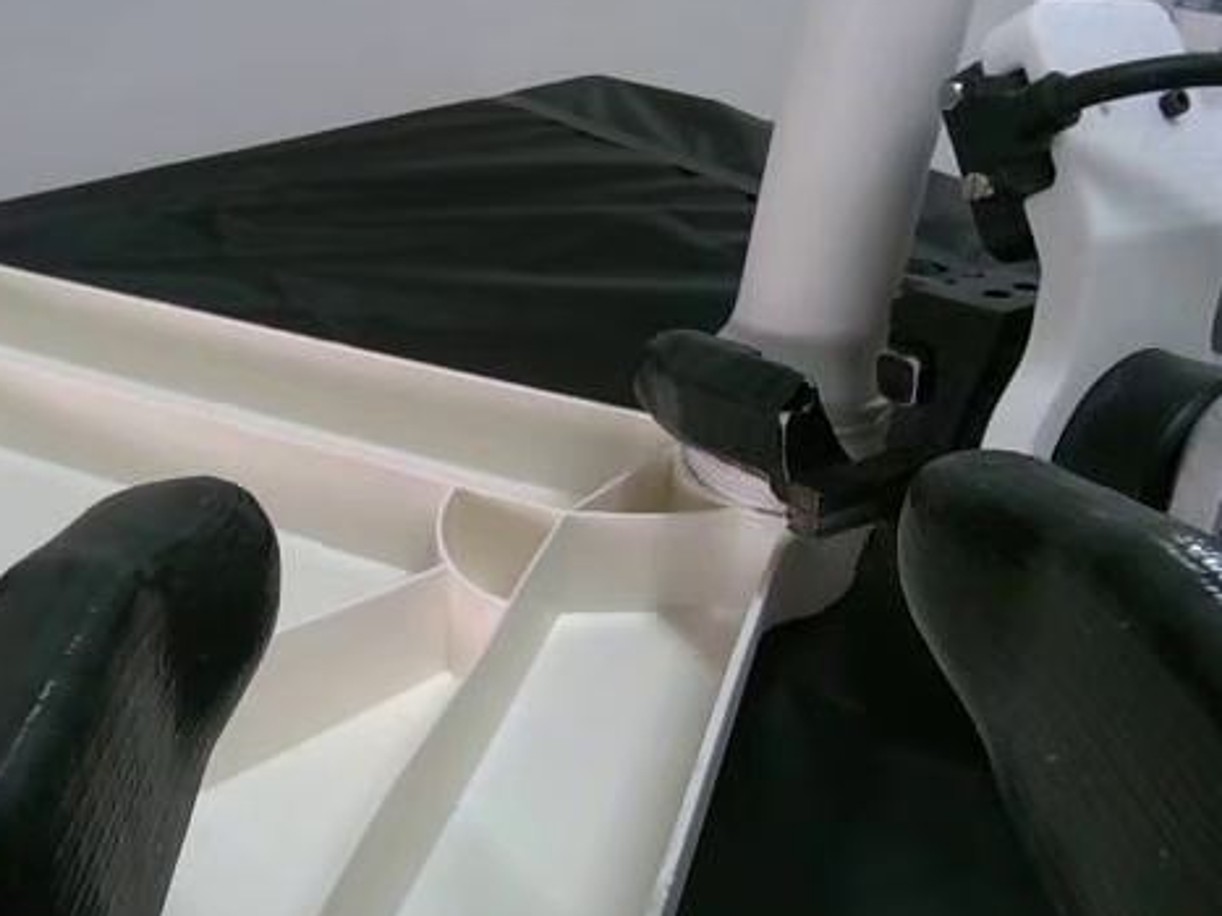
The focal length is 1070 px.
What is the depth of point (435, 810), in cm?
21.5
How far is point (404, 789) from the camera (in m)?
0.210
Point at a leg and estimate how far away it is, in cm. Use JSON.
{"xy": [867, 105], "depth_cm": 23.9}
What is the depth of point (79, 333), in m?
0.374
